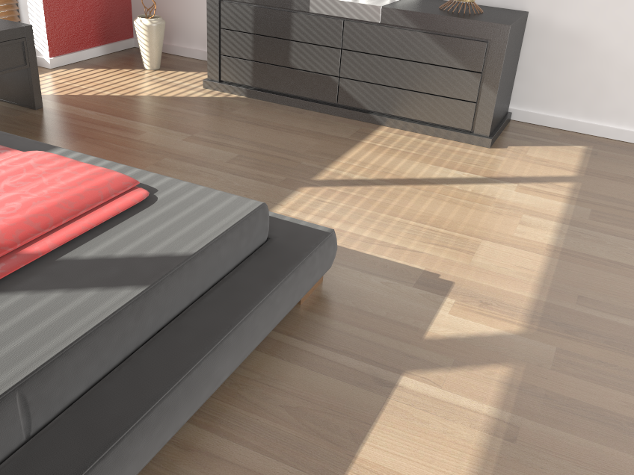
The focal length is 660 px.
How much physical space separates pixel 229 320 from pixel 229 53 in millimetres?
2568

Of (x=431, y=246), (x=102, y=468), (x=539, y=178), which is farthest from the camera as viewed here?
(x=539, y=178)

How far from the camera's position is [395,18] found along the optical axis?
3331 mm

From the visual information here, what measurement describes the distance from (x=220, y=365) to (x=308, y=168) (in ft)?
5.13

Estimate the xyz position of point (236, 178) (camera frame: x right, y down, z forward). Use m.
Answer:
(-0.34, -0.25, 2.83)

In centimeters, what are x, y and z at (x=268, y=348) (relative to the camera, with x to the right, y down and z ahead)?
(-13, 31, 183)

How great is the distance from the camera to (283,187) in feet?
9.14

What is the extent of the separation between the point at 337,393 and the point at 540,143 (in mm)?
2304

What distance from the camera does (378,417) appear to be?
5.31 feet

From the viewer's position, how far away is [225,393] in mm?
1660

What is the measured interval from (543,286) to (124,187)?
54.2 inches

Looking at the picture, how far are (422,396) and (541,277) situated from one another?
0.81 meters

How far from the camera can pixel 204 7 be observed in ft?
14.5

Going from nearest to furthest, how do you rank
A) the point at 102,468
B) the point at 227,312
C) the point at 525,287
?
the point at 102,468
the point at 227,312
the point at 525,287

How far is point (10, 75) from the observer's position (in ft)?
11.2

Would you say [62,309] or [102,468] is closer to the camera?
[102,468]

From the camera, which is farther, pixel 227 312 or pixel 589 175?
pixel 589 175

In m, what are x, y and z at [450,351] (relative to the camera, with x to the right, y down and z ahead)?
(0.38, 0.32, 1.87)

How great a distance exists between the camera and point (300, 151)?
10.4 feet

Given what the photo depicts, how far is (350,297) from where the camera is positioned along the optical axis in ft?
6.81

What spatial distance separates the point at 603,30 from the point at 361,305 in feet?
7.70

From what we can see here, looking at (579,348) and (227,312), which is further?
(579,348)

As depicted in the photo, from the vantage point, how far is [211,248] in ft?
5.58
